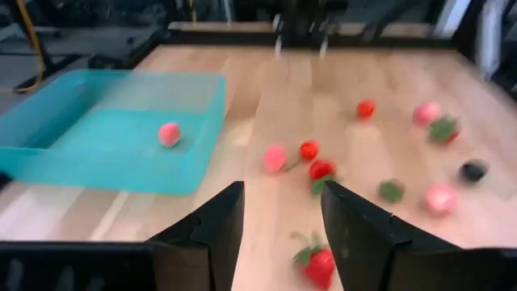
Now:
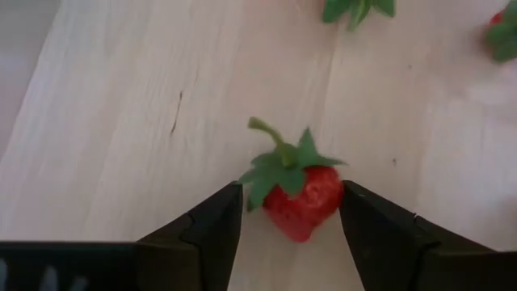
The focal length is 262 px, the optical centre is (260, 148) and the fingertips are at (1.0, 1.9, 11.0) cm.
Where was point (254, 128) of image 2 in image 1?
[292, 239]
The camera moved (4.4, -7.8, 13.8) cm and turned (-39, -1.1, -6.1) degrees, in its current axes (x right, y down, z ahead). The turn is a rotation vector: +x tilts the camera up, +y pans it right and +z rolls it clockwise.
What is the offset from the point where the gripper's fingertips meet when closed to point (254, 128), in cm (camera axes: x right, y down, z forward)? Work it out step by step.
Match in image 1: (292, 239)
Lens distortion: small
Corrected for the turn = (292, 239) rotated by (39, 1.1, 6.1) degrees = (297, 57)
Parallax in y = 57 − 128 = -71 px
Pixels from centre = 57 − 148 = -91 px
Depth = (focal length × move down − pixels from centre × move ahead) ÷ parallax = (262 × (-7.8) − (-91) × 13.8) ÷ (-71) = (-2043.6 − (-1255.8)) ÷ (-71) = -787.8 ÷ (-71) = 11.1 cm
Right of the camera = (x − centre x) × depth ÷ focal length = (254 − 260) × 11.1 ÷ 262 = -0.3 cm
Down from the camera = (y − centre y) × depth ÷ focal length = (128 − 148) × 11.1 ÷ 262 = -0.8 cm
Offset = (right, down, depth) − fingertips = (-0.3, -0.8, 11.1) − (1.0, 1.9, 11.0) = (-1.3, -2.7, 0.1) cm
Would closing now pinch that exact spot? no
